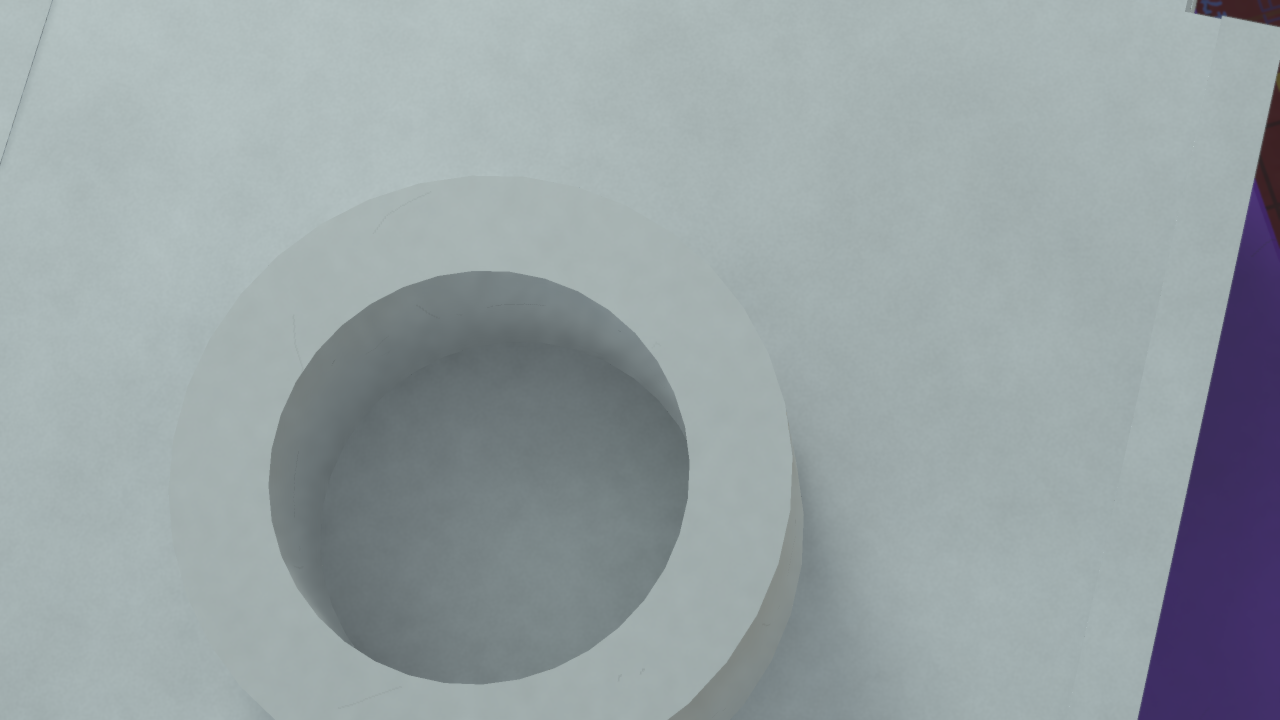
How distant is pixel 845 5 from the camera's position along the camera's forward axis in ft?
2.03

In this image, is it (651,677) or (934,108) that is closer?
(651,677)

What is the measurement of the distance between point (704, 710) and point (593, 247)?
8.6cm

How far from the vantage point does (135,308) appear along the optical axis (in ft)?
2.02

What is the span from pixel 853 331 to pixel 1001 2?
7.4 centimetres

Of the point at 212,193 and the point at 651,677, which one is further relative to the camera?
the point at 212,193

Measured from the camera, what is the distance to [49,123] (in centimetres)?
62.8

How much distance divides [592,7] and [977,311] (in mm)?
101

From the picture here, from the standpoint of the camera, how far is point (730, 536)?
543 millimetres

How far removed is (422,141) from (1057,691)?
167mm

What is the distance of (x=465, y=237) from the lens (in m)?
0.56

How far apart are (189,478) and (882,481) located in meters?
0.13

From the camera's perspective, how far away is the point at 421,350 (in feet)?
1.96

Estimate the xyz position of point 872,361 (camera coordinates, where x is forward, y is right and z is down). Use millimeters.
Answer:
(598, 45, 0)

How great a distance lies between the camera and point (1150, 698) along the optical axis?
1.02m

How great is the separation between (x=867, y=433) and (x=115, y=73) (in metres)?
0.17

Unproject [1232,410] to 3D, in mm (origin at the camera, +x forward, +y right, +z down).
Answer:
(1039, 200, 17)

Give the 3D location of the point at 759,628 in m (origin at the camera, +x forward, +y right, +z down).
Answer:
(0.549, 0.021, 0.048)

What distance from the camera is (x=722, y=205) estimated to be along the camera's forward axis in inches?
24.00

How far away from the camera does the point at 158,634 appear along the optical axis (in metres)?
0.60

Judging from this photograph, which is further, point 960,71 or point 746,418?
point 960,71
